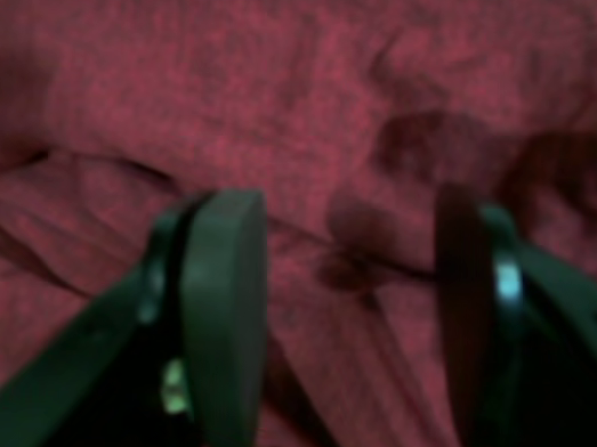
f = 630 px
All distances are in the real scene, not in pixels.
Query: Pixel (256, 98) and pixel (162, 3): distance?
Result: About 1.6 inches
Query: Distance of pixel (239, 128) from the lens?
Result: About 7.2 inches
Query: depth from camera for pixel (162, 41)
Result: About 7.3 inches
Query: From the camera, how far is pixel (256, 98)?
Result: About 7.1 inches
